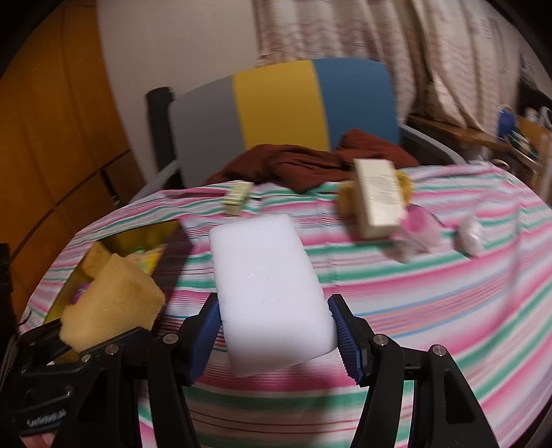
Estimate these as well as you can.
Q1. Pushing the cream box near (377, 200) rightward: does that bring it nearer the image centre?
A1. no

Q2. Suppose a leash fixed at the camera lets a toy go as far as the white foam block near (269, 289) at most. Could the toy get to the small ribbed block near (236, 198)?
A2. no

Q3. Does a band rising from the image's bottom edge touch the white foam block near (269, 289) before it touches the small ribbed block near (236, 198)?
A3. yes

